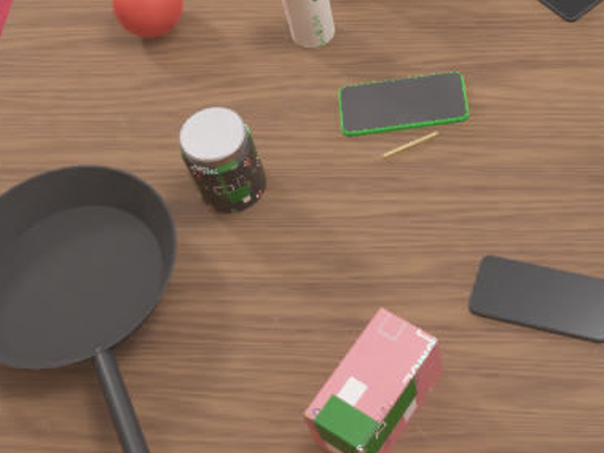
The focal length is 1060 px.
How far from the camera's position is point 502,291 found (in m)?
1.06

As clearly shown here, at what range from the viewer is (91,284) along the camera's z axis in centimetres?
115.8

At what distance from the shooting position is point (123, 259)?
3.831ft

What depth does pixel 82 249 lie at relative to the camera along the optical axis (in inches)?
46.59

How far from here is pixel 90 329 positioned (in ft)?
3.71

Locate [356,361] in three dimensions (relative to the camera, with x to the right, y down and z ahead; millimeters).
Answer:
(50, 123, 977)

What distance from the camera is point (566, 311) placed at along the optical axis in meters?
1.04

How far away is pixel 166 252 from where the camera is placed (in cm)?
114.3

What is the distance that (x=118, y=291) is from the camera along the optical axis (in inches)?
45.18

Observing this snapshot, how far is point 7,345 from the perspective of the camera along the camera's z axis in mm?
1133
